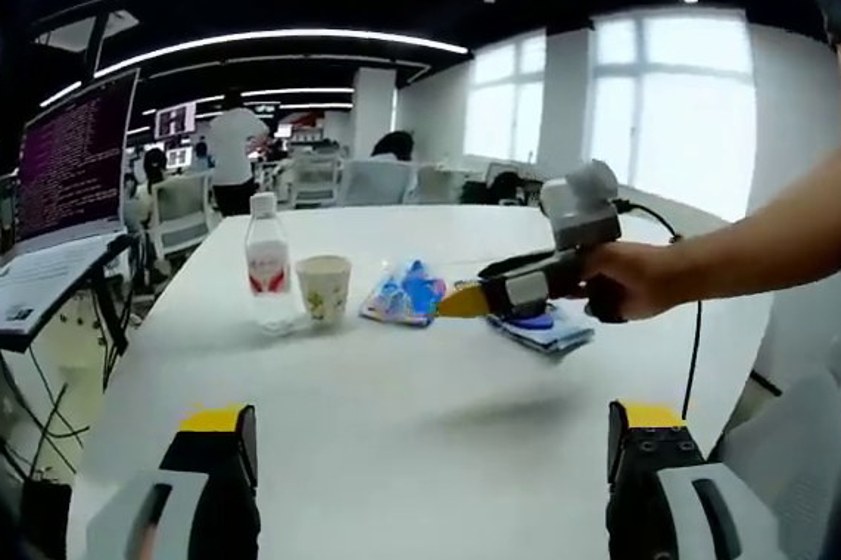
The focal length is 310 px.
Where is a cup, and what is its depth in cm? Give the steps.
Pixel: (321, 274)
Endpoints: (301, 286), (347, 292)
Span in the image = √((347 - 301)² + (292 - 286)²) = 46 px
Real span ≈ 5.8 cm
Depth = focal length · real span / span in the image = 310 · 5.8 / 46 = 39.1 cm
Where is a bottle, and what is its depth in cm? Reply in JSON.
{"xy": [265, 243], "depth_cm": 32.3}
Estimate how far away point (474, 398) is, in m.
0.298
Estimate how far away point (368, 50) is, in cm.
424.7
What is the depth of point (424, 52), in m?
4.367
